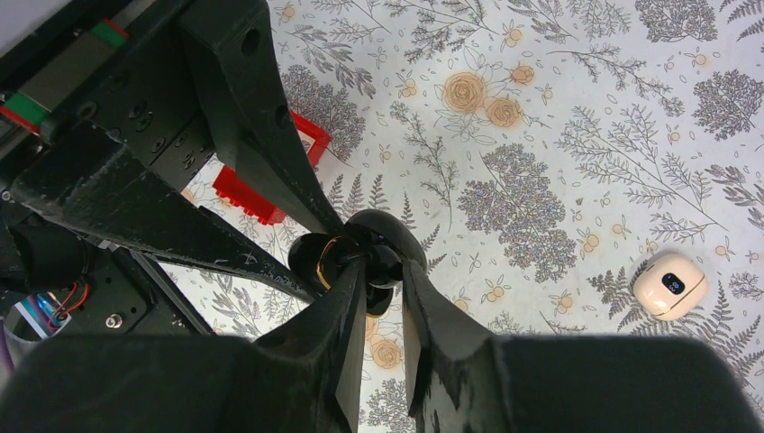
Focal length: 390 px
Not the length, the width: how wide is the cream oval gadget near (672, 283)?
=> 5.3cm
how far away is the floral cloth near (542, 124) from the camera in this shot
=> 35.7cm
Compute the depth of the cream oval gadget near (672, 283) in camera coordinates.
=> 32.1cm
